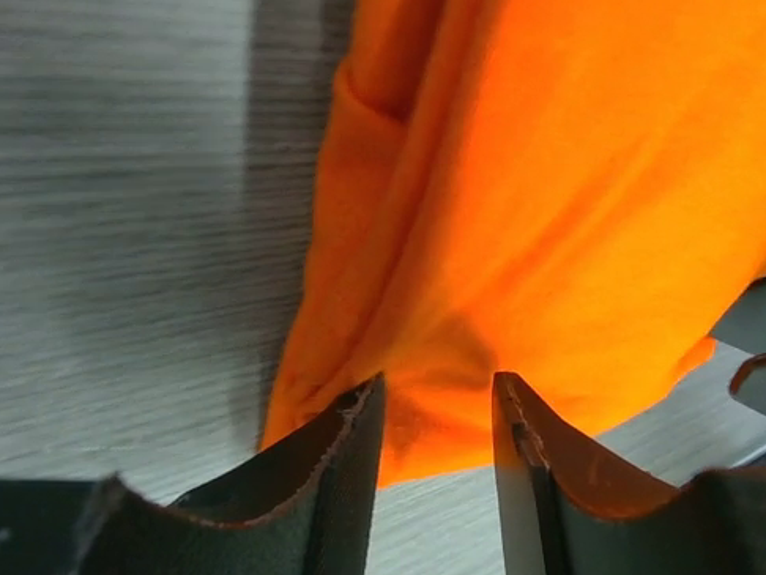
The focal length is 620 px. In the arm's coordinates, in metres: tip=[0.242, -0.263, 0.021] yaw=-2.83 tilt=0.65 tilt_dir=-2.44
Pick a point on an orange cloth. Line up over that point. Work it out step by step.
Orange cloth: at (596, 122)
Going straight down, the gripper lands at: (428, 371)
Error right in the picture ~ 0.040 m
Error up in the picture ~ 0.056 m
Picture right, in the arm's axes = (cos(yaw), sin(yaw)) = (cos(-2.83), sin(-2.83)) = (-0.952, -0.307)
Picture up, in the arm's axes = (-sin(yaw), cos(yaw)) = (0.307, -0.952)
Move = error right * picture right + error up * picture up = 0.040 * (-0.952, -0.307) + 0.056 * (0.307, -0.952) = (-0.021, -0.066) m
Target = tip + move = (0.242, -0.263) + (-0.021, -0.066) = (0.221, -0.329) m
Length of the move = sqrt((-0.021)**2 + (-0.066)**2) = 0.069 m
Lined up to begin with (within 0.02 m)? 0.069 >= 0.02, so no
